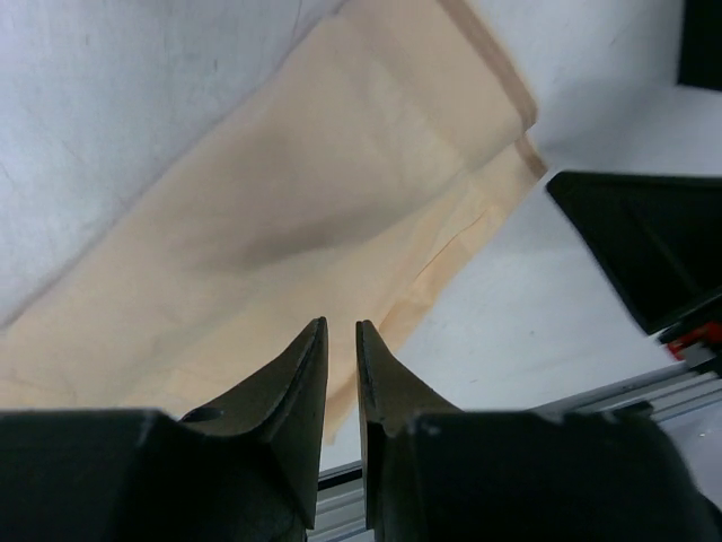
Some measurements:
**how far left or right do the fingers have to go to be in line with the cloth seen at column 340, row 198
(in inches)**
0.2 inches to the left

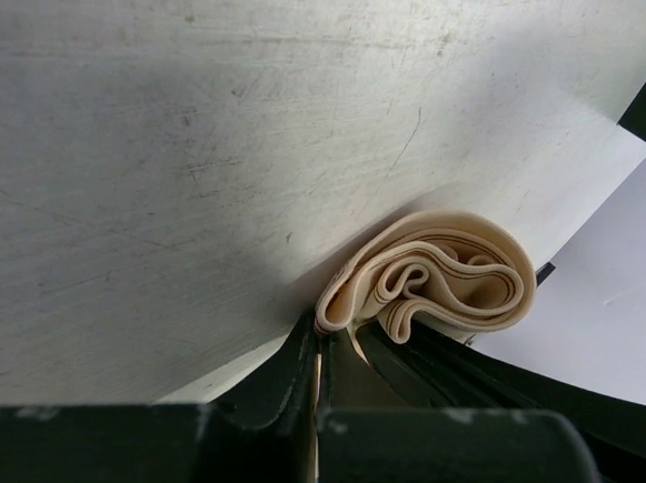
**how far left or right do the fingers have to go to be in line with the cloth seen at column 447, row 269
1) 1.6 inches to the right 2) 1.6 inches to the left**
1)

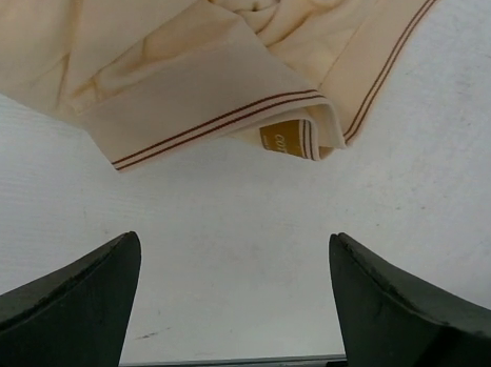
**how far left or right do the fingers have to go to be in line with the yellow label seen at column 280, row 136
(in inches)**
0.8 inches to the right

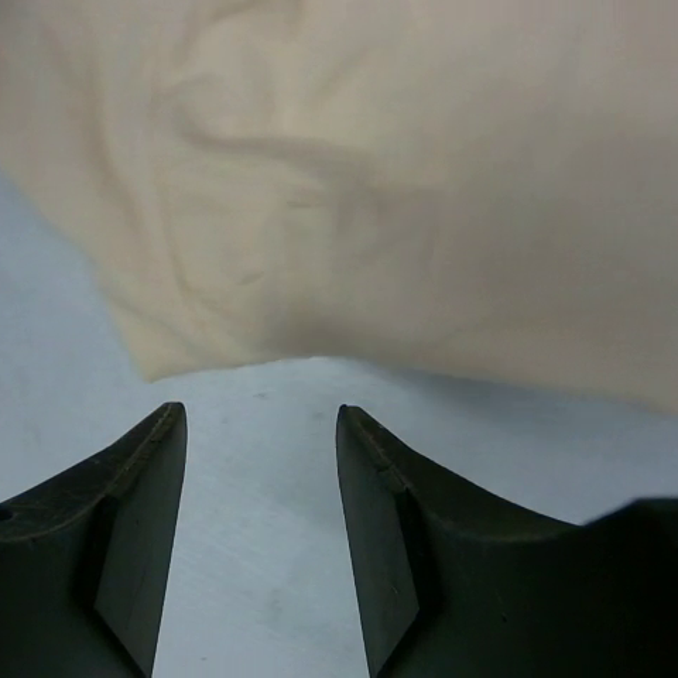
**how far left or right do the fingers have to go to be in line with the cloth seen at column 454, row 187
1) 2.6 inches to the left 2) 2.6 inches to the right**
2)

